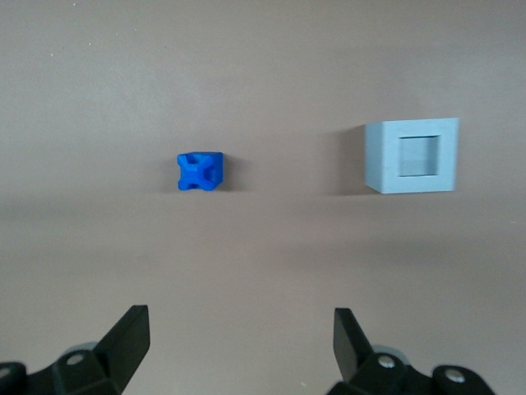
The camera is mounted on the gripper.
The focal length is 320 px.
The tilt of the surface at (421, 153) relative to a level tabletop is 4°.
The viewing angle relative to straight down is 10°.
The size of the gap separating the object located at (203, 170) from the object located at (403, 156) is 0.203 metres.
